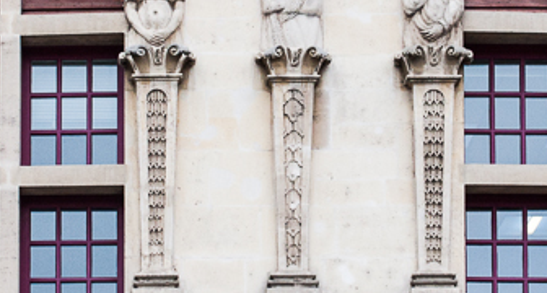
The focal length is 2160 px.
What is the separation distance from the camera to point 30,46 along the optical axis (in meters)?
28.9

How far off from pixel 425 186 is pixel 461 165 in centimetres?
63

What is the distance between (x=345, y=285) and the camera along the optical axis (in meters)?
27.6

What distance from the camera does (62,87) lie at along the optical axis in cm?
2895

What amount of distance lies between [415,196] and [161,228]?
10.8ft

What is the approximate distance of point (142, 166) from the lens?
91.5ft

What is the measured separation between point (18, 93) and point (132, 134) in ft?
5.35

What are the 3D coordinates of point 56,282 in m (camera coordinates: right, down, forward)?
(-2.84, 1.78, 28.25)

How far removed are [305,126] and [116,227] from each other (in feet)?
9.36

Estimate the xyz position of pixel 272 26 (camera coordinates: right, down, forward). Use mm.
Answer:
(-11, -1568, 28263)

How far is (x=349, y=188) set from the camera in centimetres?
2789

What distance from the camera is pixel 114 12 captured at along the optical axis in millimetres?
28696

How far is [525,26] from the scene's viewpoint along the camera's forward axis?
28.5 meters

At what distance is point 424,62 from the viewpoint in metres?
28.1

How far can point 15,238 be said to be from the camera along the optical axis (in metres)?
28.0

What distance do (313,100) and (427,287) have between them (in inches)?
113

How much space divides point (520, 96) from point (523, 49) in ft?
2.20

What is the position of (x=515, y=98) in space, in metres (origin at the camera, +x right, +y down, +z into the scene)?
(3.23, -0.64, 28.83)
